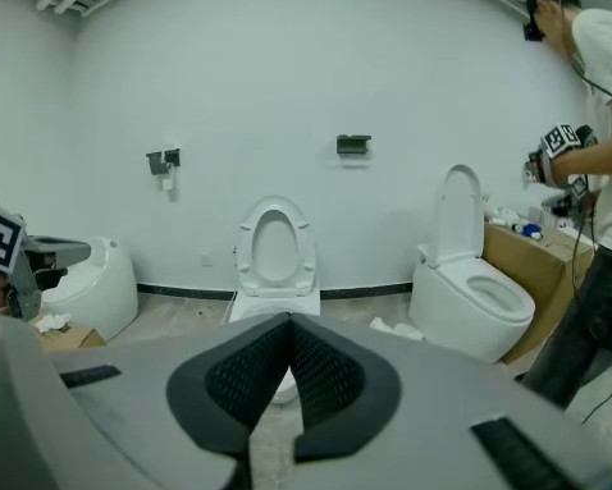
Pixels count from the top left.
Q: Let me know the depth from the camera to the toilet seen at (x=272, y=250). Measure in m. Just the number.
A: 0.88
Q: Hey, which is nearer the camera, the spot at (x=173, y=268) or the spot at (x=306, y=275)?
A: spot at (x=306, y=275)
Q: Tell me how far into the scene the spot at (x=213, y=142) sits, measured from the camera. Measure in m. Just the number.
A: 0.92
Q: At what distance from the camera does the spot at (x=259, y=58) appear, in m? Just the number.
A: 0.73
